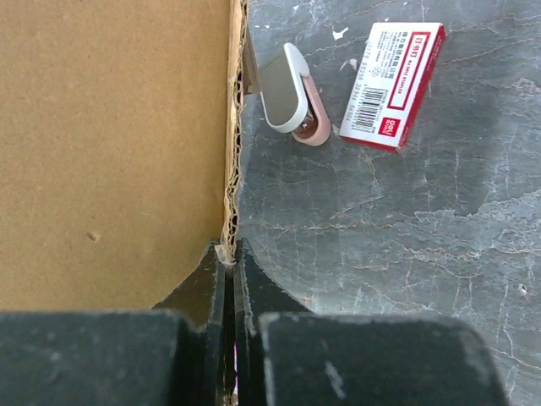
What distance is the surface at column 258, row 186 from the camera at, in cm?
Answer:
28.0 centimeters
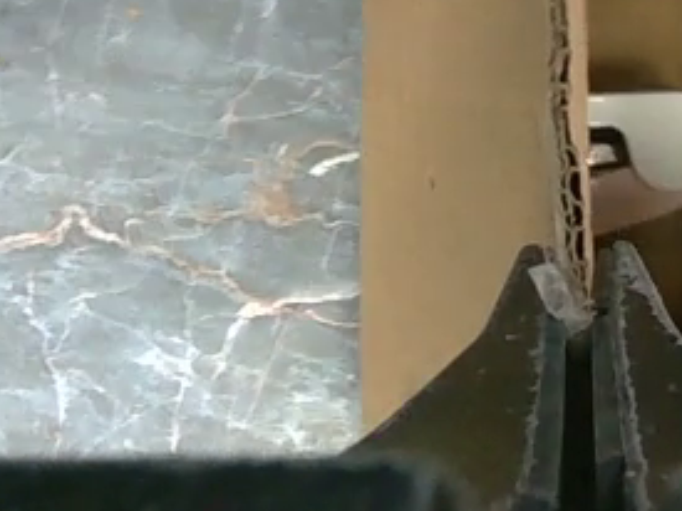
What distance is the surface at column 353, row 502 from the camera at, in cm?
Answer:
3.6 centimeters
